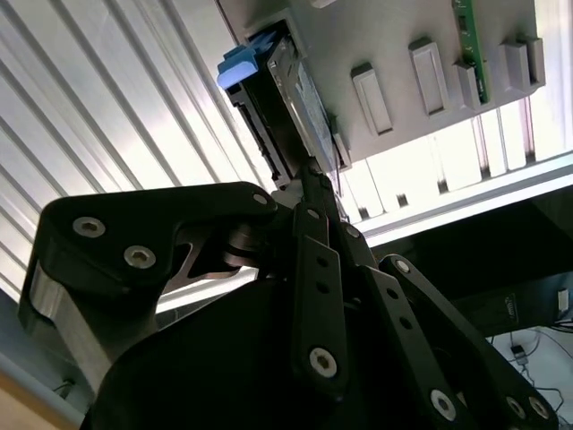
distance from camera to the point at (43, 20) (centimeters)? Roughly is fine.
28

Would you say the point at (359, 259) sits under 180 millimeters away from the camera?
Yes

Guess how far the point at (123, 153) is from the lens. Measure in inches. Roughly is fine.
13

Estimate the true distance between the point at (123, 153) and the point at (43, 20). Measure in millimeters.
120

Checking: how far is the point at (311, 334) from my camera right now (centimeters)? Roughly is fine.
7

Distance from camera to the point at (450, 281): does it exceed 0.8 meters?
Yes

